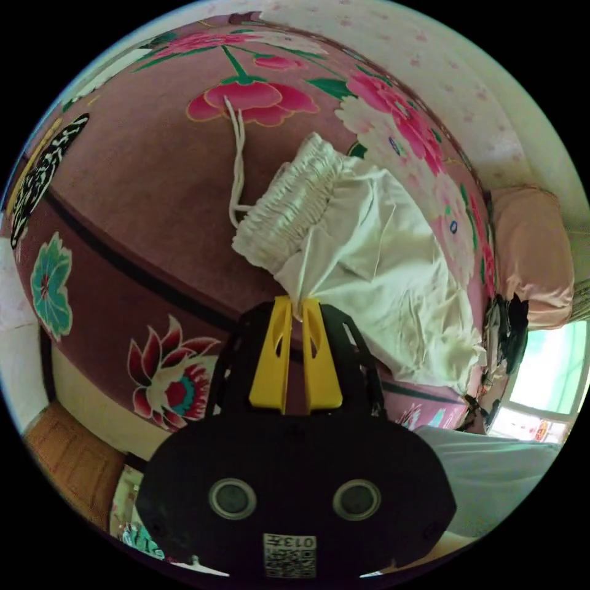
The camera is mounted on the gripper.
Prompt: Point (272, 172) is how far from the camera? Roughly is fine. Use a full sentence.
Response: The z-distance from the camera to point (272, 172) is 0.19 meters.

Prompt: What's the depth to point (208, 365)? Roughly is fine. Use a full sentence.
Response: Point (208, 365) appears at a camera distance of 0.17 meters.

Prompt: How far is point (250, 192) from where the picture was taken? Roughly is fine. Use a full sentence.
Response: The range from the camera to point (250, 192) is 0.18 meters.

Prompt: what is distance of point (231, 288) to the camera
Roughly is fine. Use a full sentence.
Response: Measured from the camera, point (231, 288) is 0.18 meters away.

